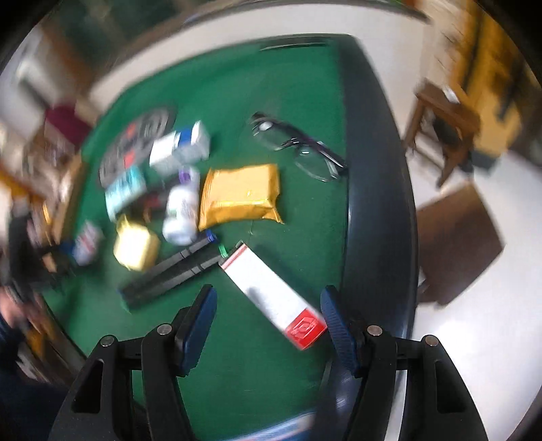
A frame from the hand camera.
Okay, point <332, 389> versus point <303, 157>: which one's closer to the camera?
Answer: Point <332, 389>.
How far back from the lens is point <324, 100>, in centimeters? A rough figure will do. Say it as you would aloud.
Answer: Twenty-five centimetres.
Is point <346, 146> or point <296, 310> the nearer one?
Answer: Point <296, 310>.
Tell me how far into the scene point <249, 279> sits, measured from the camera. I need it in centimeters. A rough figure will do. Say it as you would aloud.
Answer: Sixteen centimetres.
I want to know how far point <251, 102> is from the camera. I need it in centimeters. A rough figure will do. Say it as you would aloud.
Answer: Twenty-eight centimetres.
